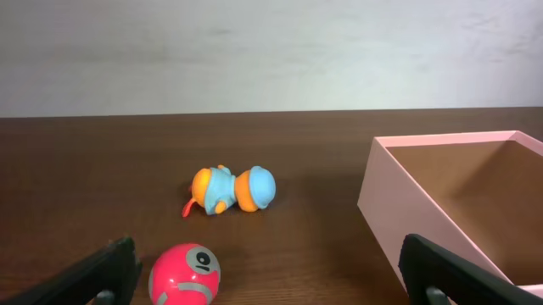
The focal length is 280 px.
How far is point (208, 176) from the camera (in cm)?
33.8
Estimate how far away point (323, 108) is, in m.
0.644
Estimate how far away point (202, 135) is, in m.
0.528
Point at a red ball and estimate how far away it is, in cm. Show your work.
Location: (185, 271)
Edges: (150, 274), (220, 274)
Apparent size = 220 - 150 = 70 px
Actual size ≈ 5.5 cm
Depth = focal length × actual size / apparent size = 280 × 5.5 / 70 = 22.0 cm
